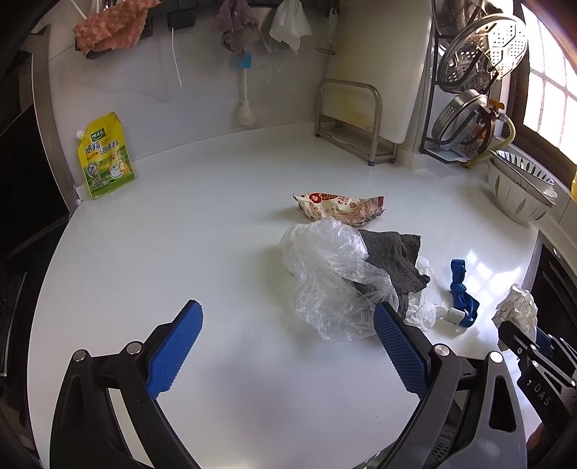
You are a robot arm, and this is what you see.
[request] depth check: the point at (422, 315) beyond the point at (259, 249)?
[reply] no
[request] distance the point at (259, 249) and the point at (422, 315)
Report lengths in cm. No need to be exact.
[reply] 18 centimetres
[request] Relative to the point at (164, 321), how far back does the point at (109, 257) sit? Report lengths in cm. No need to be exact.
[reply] 6 centimetres
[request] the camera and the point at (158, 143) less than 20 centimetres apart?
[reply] no
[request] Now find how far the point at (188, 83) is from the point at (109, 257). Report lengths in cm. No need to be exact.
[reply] 38 centimetres
